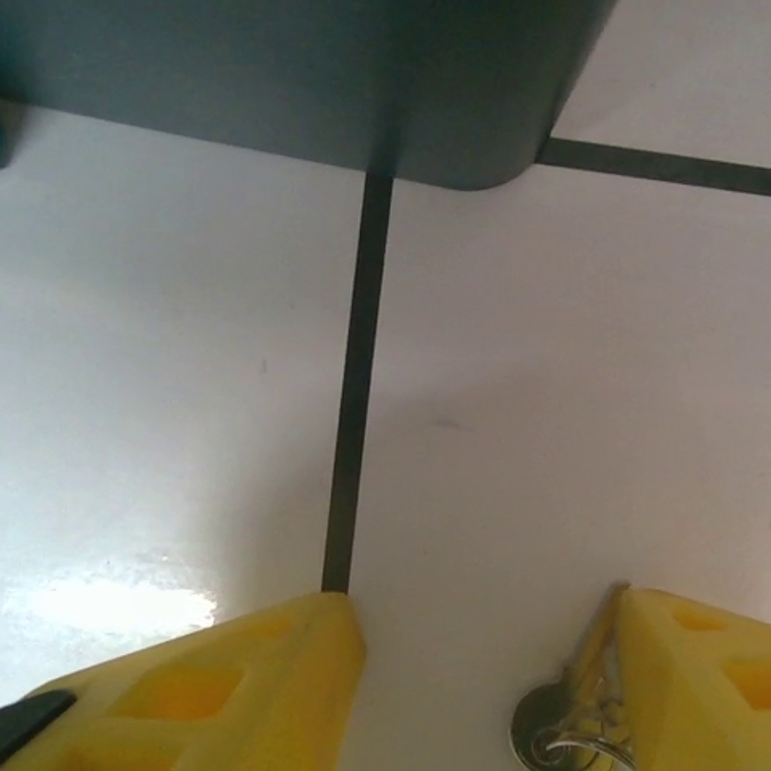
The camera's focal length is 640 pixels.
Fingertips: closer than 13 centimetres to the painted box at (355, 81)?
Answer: Yes.
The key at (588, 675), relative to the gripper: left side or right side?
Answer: The key at (588, 675) lies to the gripper's right.
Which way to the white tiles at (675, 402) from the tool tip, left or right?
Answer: To grasp the white tiles at (675, 402), the jaws have to slide right.
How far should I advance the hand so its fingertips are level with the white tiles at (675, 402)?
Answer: The fingertips would draw level with the white tiles at (675, 402) after a forward move of 1.5 centimetres.
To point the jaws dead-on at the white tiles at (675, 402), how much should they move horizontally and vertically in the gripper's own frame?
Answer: The alignment correction needed for the white tiles at (675, 402) in the end effector's frame is 2.8 centimetres right and 3.0 centimetres up.
